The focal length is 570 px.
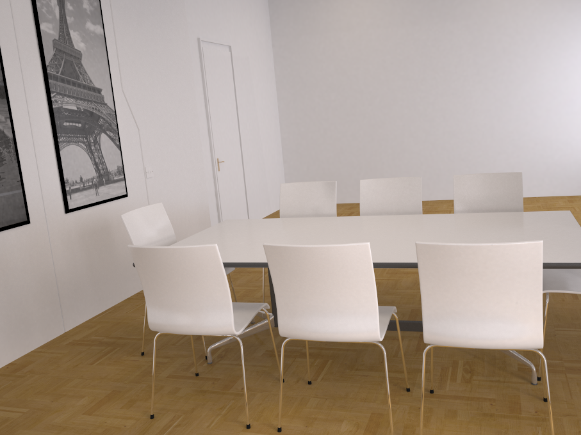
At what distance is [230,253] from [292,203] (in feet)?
4.60

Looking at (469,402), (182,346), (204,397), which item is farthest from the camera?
(182,346)

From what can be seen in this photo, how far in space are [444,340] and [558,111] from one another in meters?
6.50

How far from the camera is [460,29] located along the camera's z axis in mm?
7944

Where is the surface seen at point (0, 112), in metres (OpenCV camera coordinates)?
(-1.92, -0.70, 3.81)

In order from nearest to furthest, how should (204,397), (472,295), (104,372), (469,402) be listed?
(472,295) < (469,402) < (204,397) < (104,372)

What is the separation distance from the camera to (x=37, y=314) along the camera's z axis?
4097mm

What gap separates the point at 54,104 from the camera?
14.0ft

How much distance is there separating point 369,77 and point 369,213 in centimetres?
470

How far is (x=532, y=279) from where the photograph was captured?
2.18 metres

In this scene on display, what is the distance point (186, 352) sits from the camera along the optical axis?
12.3ft

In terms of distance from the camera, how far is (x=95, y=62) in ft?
15.4

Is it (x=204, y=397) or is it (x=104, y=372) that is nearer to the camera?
(x=204, y=397)

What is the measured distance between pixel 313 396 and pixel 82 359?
170cm

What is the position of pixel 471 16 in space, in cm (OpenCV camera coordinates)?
(254, -283, 786)

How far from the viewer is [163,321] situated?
2.82 m

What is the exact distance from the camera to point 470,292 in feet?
7.44

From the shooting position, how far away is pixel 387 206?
4304mm

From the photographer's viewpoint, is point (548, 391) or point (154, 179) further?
point (154, 179)

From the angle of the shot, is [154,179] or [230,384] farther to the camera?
[154,179]

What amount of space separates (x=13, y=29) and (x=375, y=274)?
11.2ft

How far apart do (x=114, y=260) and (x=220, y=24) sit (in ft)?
12.3

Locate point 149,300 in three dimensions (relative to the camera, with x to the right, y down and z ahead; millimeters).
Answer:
(-698, 414, 2843)
